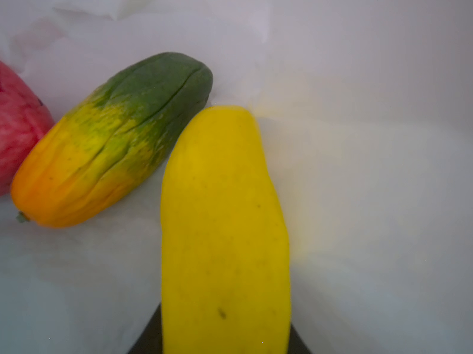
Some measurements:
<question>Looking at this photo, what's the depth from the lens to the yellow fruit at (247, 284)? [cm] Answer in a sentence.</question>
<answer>The yellow fruit at (247, 284) has a depth from the camera of 6cm.</answer>
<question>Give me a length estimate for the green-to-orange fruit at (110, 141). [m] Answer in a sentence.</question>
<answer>From one end to the other, the green-to-orange fruit at (110, 141) is roughly 0.12m.</answer>
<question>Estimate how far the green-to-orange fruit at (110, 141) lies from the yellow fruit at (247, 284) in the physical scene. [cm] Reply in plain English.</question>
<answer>Straight-line distance, the yellow fruit at (247, 284) to the green-to-orange fruit at (110, 141): 8cm.</answer>
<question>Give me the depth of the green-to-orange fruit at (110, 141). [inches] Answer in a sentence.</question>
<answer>The green-to-orange fruit at (110, 141) has a depth from the camera of 4in.</answer>
